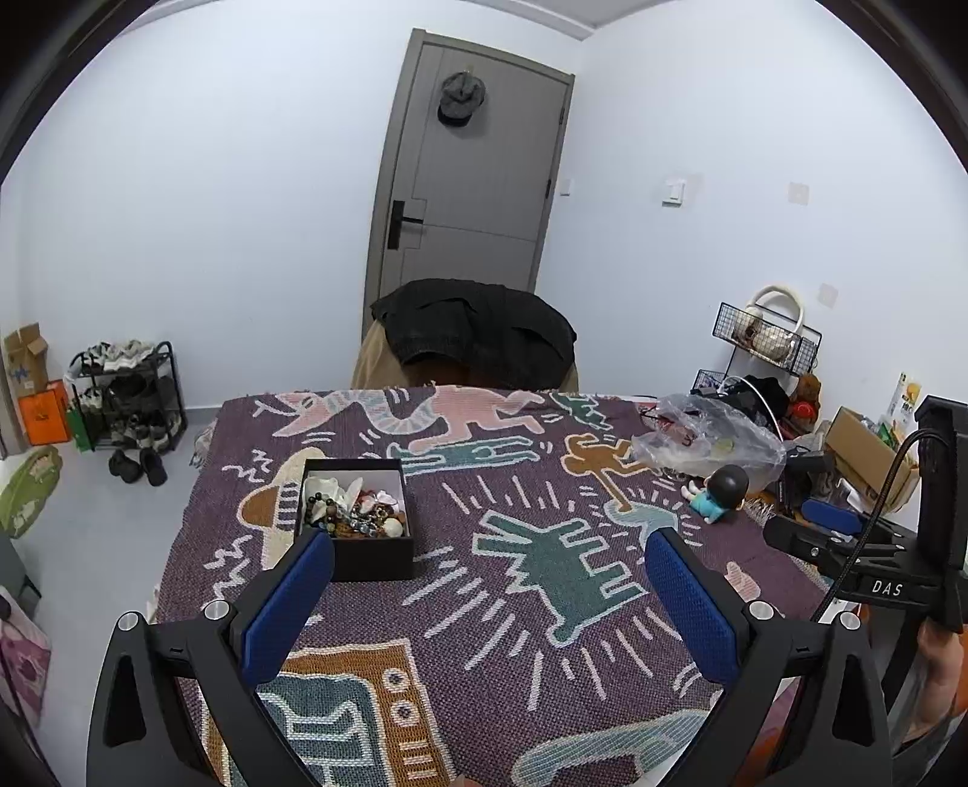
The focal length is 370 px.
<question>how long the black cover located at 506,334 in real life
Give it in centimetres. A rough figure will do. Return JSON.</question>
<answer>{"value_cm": 49}</answer>
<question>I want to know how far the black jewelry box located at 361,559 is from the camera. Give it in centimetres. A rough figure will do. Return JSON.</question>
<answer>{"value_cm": 29}</answer>
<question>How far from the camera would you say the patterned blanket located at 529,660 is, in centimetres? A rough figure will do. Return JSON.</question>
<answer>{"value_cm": 26}</answer>
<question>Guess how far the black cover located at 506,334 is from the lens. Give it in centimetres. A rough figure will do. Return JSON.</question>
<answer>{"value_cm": 84}</answer>
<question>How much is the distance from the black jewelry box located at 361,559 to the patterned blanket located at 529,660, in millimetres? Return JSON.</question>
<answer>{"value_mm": 167}</answer>
